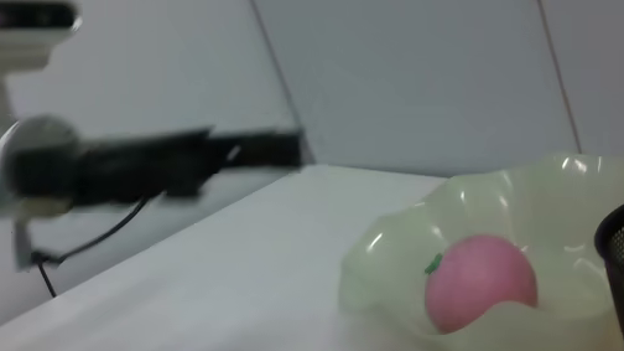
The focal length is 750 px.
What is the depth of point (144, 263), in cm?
83.6
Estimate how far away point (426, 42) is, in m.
0.70
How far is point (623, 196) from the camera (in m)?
0.49
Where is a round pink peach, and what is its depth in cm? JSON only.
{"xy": [479, 280], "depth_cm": 43.1}
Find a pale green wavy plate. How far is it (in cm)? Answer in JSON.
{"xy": [396, 266], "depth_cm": 53.3}
